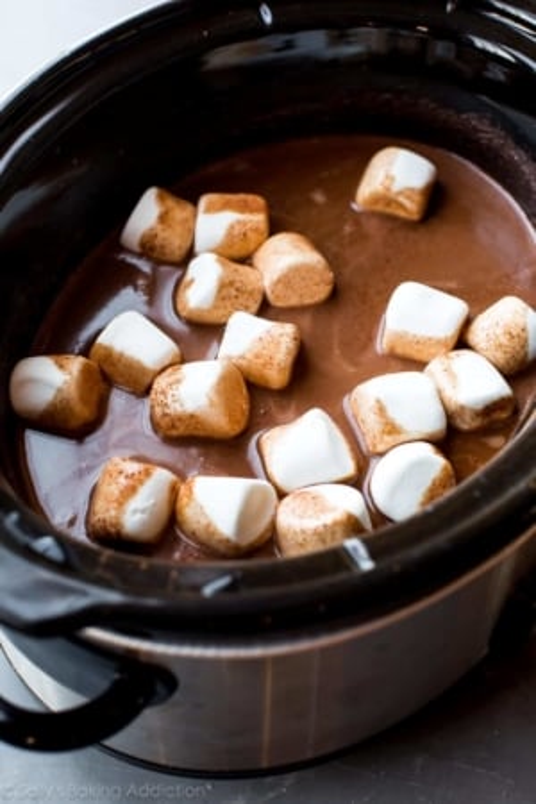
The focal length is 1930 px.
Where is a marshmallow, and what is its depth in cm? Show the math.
Location: (226, 513)
Opposite edges: (175, 508), (274, 517)
Size in the image = sqrt((274 - 175)^2 + (517 - 508)^2) = 99 px
Real size ≈ 3.0 cm
Depth = focal length * real size / size in the image = 1930 * 3.0 / 99 = 58.5 cm
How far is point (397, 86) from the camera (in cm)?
68.8
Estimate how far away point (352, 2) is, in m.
0.672
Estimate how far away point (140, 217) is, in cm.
67.0
